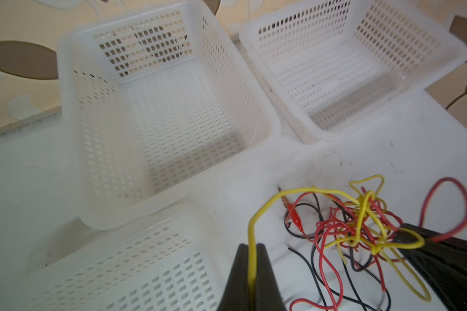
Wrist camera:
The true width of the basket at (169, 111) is 25.9 cm.
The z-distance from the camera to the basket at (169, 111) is 37.1 cm.
